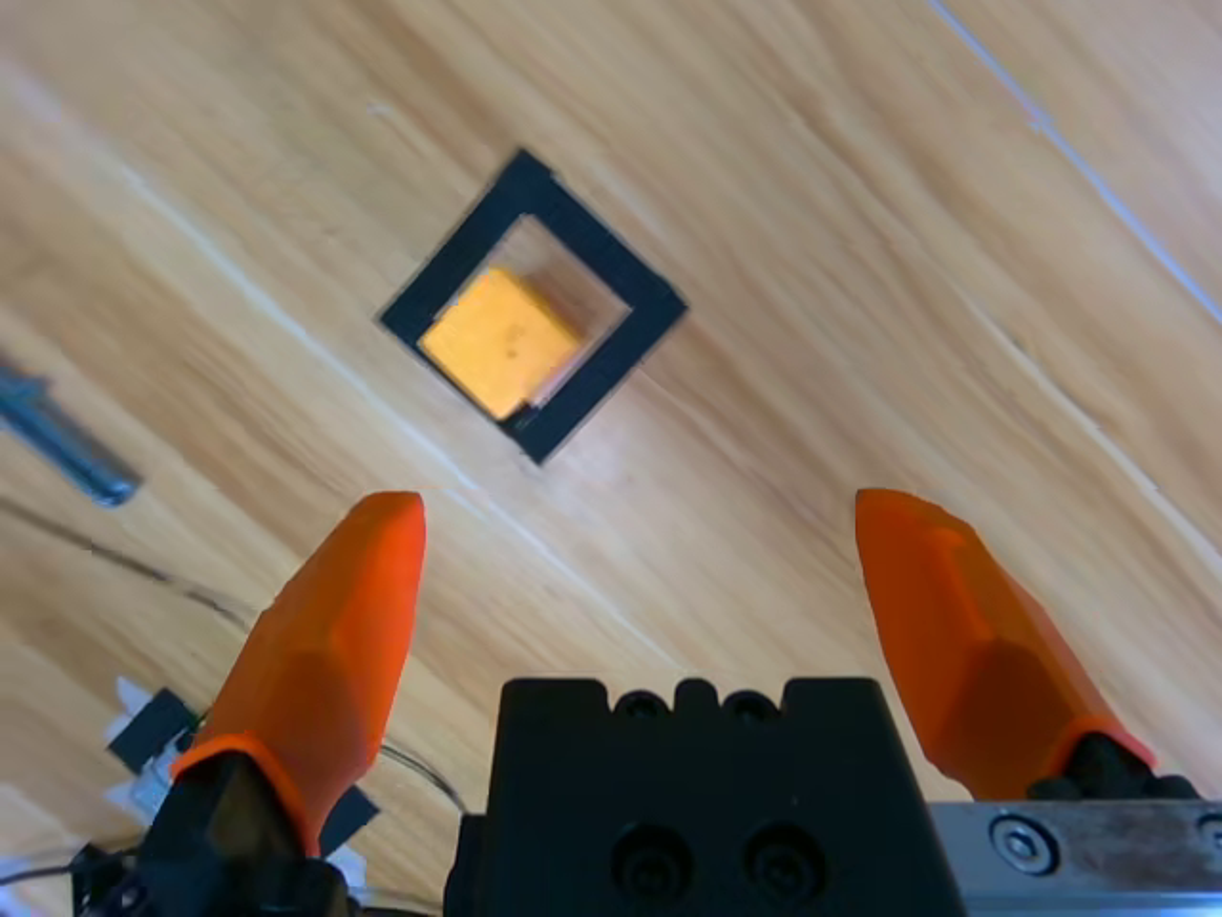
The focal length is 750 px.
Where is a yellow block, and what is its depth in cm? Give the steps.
Location: (499, 342)
Endpoints: (457, 299), (543, 386)
Size in the image = √((543 - 457)² + (386 - 299)²) = 122 px
Actual size ≈ 4.3 cm
Depth = focal length · actual size / size in the image = 750 · 4.3 / 122 = 26.4 cm
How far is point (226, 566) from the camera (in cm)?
37.7
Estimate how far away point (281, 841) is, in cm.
8.5
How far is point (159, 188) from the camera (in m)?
0.336
